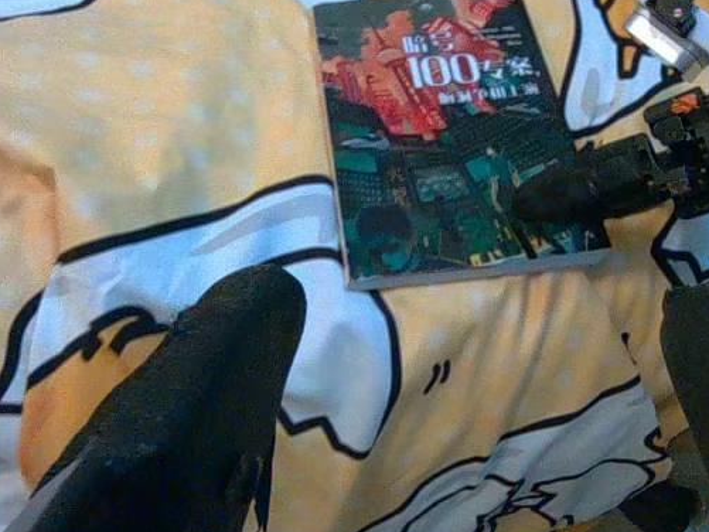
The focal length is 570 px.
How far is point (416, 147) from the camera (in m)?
0.324
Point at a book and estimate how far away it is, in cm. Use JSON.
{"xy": [446, 119], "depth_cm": 33.4}
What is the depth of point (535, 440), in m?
0.350
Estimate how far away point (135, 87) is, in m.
0.308
